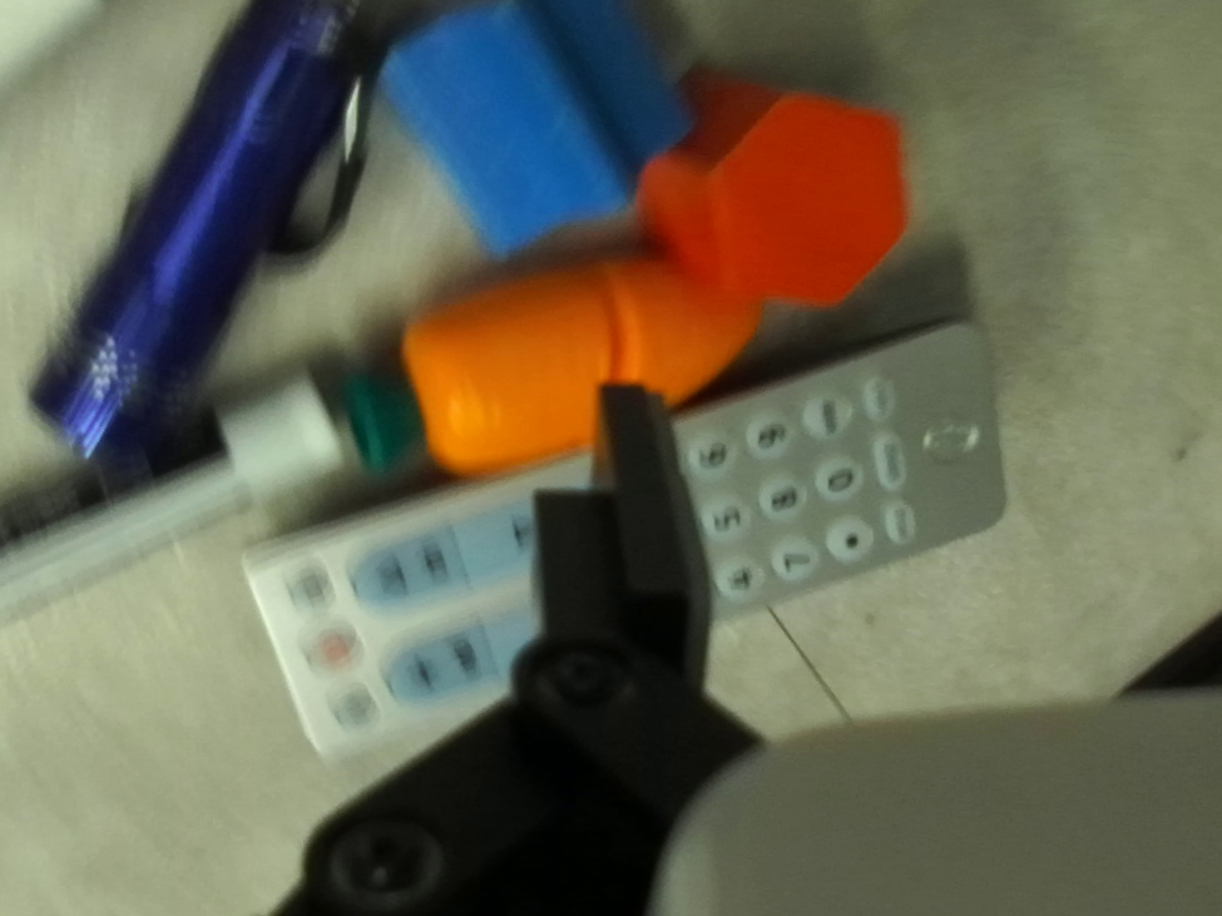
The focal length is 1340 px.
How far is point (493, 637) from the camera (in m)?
0.264
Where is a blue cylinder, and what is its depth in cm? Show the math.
Position in the image: (117, 382)
Opposite edges: (148, 188), (264, 252)
Size in pixels = sqrt((264 - 148)^2 + (252 - 188)^2) = 132 px
Real size: about 2.2 cm
Distance = focal length * real size / size in pixels = 1340 * 2.2 / 132 = 22.3 cm
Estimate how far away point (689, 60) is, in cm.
25.9
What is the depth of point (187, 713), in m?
0.276
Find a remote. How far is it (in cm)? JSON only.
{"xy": [844, 471], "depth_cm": 26.7}
